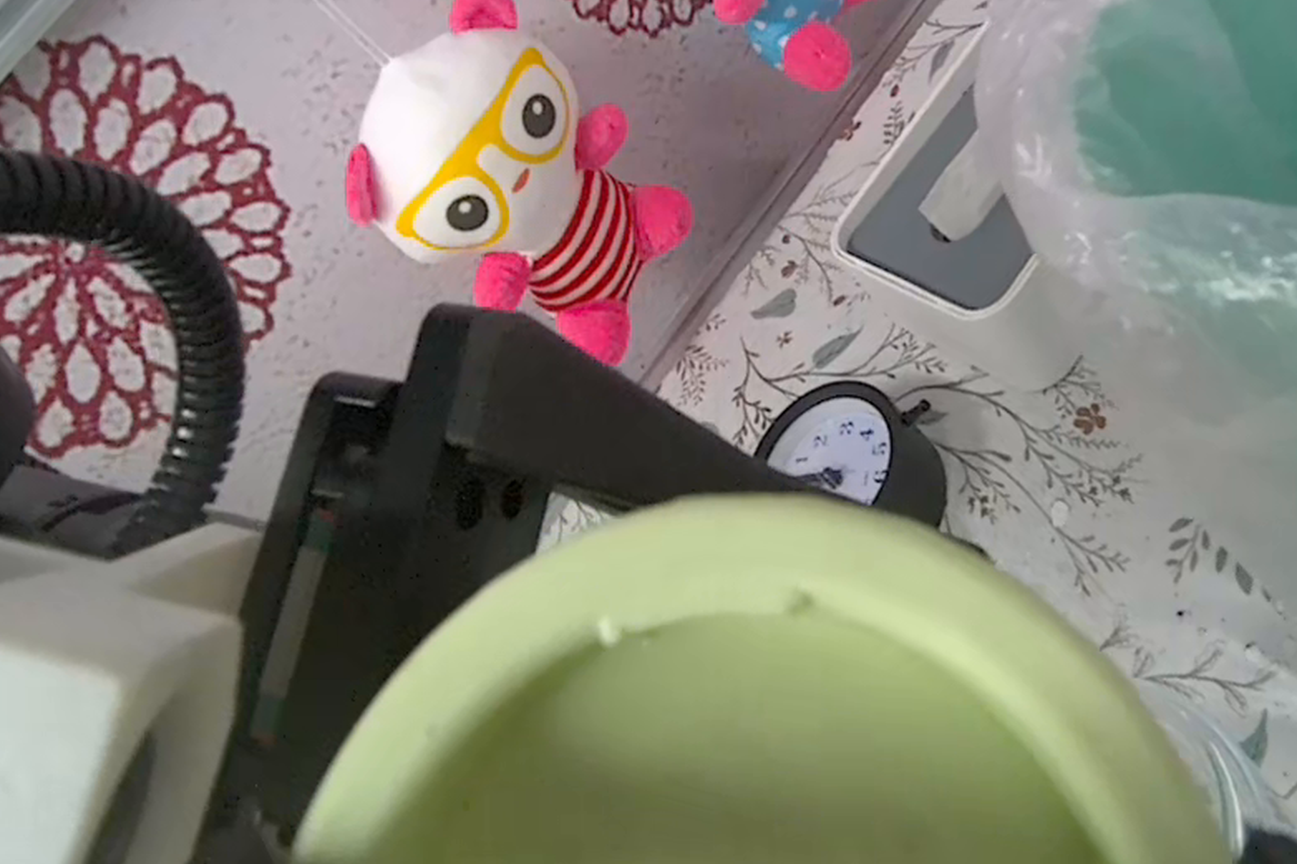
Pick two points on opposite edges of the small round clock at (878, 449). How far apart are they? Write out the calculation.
True size ≈ 8.4 cm
Edges: (780, 414), (945, 473)
Size in pixels = sqrt((945 - 780)^2 + (473 - 414)^2) = 175 px
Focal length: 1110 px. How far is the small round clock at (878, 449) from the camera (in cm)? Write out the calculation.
Depth = focal length * true size / size in pixels = 1110 * 8.4 / 175 = 53.3 cm
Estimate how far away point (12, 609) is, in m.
0.086
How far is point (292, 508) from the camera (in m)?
0.154
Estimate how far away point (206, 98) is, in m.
0.593
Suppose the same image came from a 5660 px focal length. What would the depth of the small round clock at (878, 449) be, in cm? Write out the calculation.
Depth = focal length * true size / size in pixels = 5660 * 8.4 / 175 = 271.7 cm
